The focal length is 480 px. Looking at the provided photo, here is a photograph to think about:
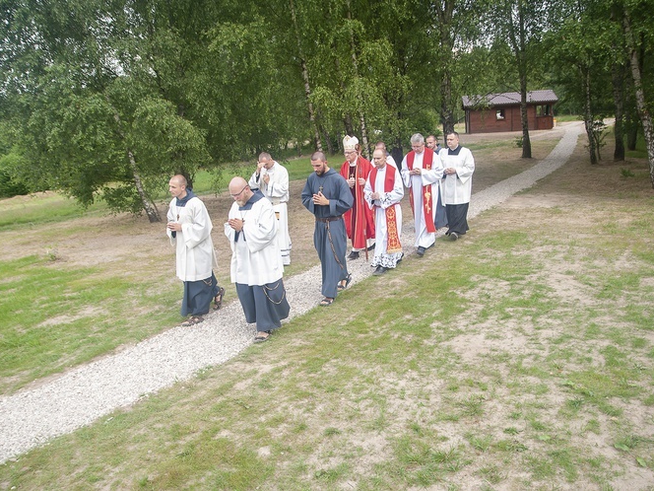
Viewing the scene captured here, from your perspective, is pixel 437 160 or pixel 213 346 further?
pixel 437 160

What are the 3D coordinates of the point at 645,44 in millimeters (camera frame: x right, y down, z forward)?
(11389, -7164, 16747)

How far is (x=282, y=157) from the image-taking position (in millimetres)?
21040

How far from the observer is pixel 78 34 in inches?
631

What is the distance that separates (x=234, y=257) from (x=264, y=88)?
11515 mm

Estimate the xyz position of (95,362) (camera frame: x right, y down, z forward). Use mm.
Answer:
(-3096, 1560, 6490)

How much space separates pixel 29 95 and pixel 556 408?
16.9 meters

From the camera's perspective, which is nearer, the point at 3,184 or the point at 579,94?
the point at 579,94

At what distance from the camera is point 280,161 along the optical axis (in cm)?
2054

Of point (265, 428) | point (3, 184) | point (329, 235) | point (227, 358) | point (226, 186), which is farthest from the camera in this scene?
point (3, 184)

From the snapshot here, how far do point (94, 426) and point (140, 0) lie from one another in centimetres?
1574

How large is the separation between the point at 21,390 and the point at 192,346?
80.0 inches

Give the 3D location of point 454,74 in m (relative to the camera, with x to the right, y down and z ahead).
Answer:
(4.72, -6.32, 17.55)

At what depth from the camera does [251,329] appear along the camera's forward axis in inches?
275

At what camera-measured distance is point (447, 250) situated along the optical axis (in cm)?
972

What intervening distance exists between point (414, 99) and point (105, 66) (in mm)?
11784

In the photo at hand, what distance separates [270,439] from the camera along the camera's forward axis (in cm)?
431

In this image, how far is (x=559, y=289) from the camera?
6.97 metres

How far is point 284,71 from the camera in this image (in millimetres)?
17558

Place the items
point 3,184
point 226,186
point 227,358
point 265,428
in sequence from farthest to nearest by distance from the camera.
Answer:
point 3,184
point 226,186
point 227,358
point 265,428

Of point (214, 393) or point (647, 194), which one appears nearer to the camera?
point (214, 393)

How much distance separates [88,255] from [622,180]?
16.8m

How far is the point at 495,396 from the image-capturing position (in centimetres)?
452
